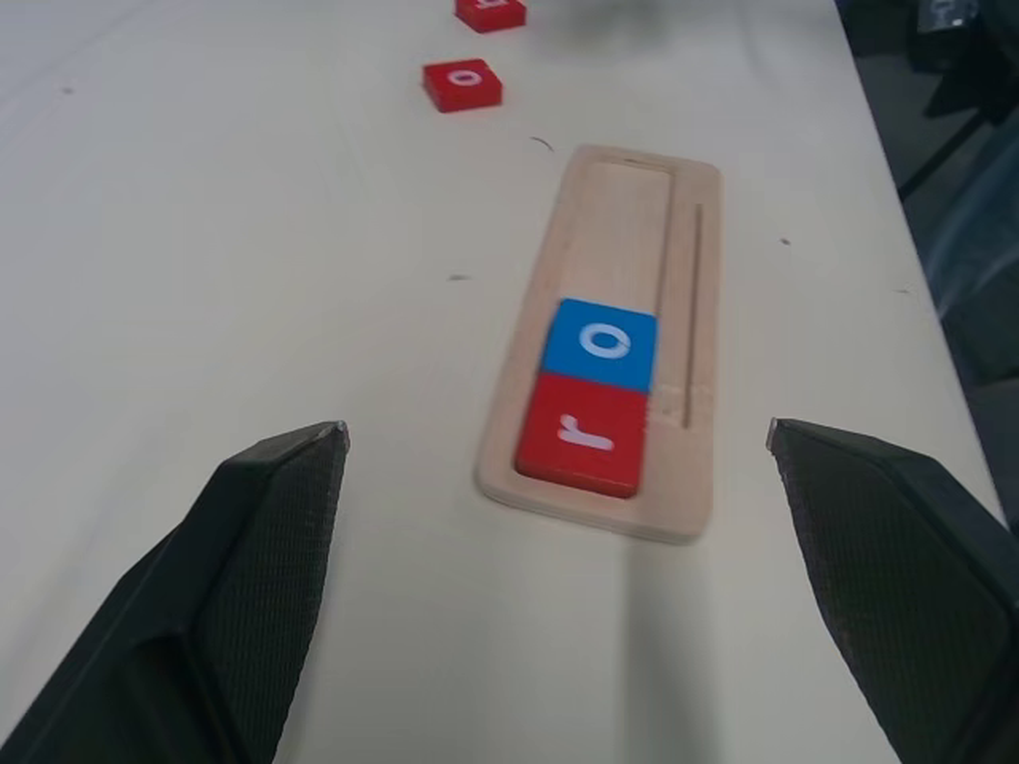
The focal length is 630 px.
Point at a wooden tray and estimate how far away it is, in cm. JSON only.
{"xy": [631, 237], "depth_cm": 22.6}
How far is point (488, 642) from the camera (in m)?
0.136
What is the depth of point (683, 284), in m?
0.208
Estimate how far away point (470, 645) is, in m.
0.135
